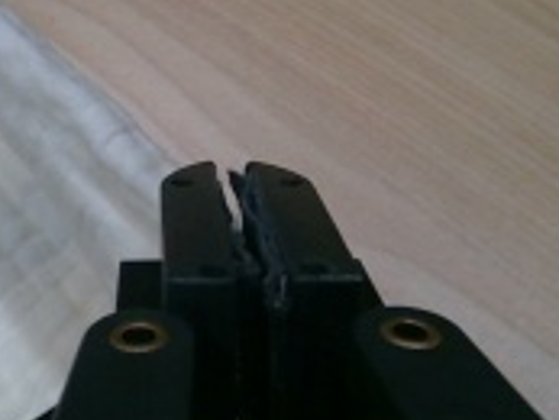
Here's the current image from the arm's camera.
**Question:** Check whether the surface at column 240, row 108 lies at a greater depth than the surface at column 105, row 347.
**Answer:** yes

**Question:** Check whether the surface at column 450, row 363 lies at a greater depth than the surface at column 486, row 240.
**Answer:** no

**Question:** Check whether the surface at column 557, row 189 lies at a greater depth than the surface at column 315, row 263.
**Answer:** yes

